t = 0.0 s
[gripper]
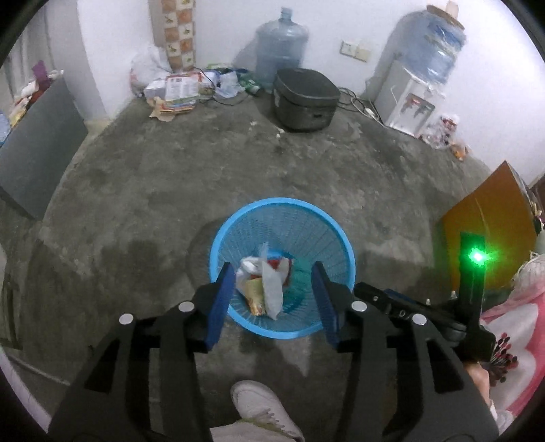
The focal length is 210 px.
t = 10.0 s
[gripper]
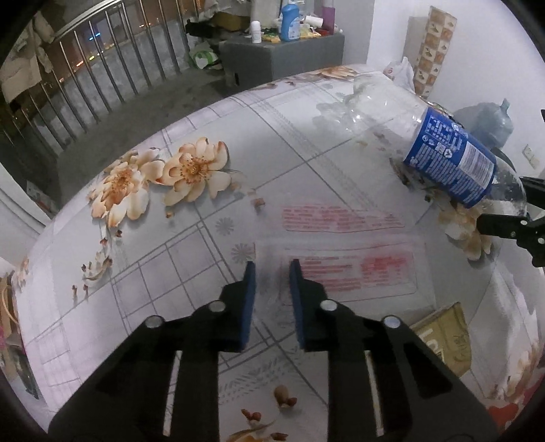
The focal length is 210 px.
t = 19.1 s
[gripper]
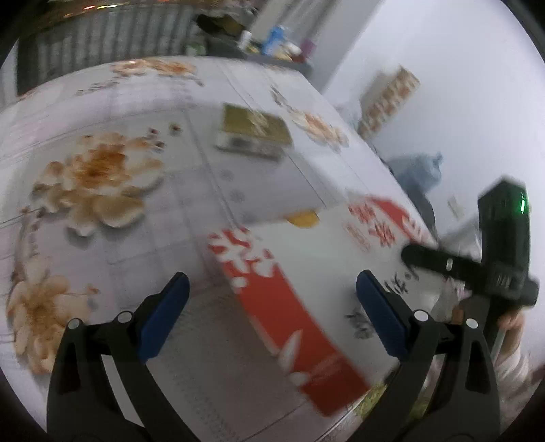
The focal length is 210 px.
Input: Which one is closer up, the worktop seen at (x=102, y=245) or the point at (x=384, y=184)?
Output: worktop seen at (x=102, y=245)
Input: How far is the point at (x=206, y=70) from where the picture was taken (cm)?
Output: 29.6
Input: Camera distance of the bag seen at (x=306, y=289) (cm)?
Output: 10.5
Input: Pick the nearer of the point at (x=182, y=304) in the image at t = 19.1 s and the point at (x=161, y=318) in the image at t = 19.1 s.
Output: point at (x=161, y=318) in the image at t = 19.1 s
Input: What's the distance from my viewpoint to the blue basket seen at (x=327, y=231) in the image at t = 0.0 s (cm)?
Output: 40.4
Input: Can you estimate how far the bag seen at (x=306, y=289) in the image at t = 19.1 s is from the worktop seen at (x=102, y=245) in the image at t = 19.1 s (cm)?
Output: 13.5
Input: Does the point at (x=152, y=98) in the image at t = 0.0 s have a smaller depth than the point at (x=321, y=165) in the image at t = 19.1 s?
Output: Nope.
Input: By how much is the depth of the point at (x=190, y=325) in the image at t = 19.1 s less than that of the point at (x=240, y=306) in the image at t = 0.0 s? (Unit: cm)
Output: 27.6
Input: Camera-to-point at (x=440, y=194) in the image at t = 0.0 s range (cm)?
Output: 78.9
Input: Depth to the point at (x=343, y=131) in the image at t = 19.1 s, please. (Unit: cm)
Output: 36.1
